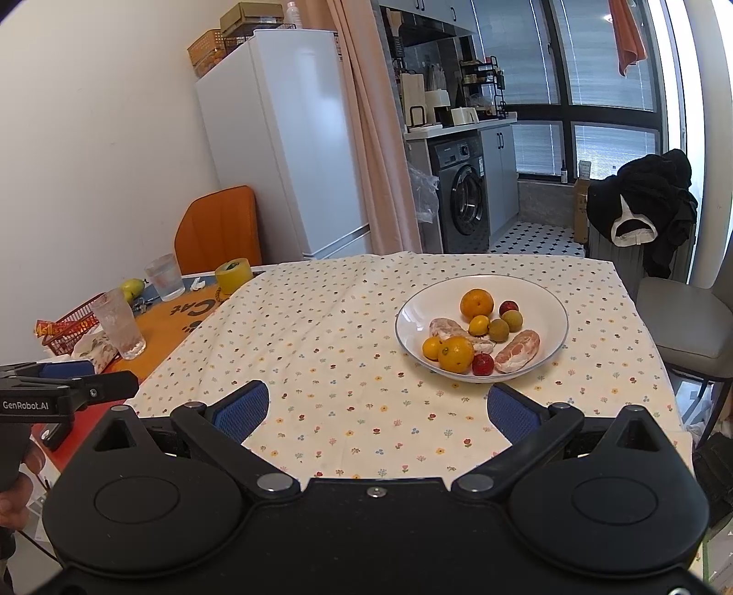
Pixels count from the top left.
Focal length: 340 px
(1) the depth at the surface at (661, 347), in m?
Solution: Close to 0.677 m.
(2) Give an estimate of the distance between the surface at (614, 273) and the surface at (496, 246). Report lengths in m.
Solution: I'd say 1.944 m.
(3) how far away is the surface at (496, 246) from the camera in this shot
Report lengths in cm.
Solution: About 232.9 cm from the camera.
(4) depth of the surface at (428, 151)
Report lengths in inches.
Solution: I'd estimate 62.2 in.
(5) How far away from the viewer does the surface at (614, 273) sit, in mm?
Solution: It's about 474 mm away.
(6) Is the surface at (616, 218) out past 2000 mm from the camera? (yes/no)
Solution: No
